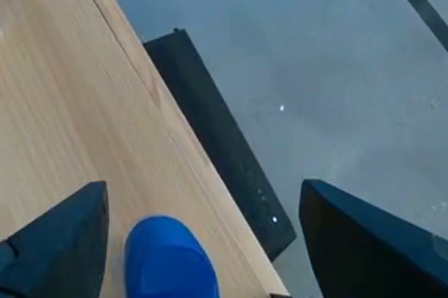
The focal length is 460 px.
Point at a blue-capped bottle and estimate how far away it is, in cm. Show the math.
Pixel: (174, 287)
Opposite edges: (126, 296), (219, 290)
Size in the image = sqrt((219 - 126)^2 + (296 - 290)^2) = 93 px
Real size: about 4.0 cm
Depth = focal length * real size / size in the image = 460 * 4.0 / 93 = 19.8 cm
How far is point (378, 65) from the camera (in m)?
1.517
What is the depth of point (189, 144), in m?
0.311
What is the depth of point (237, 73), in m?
1.421
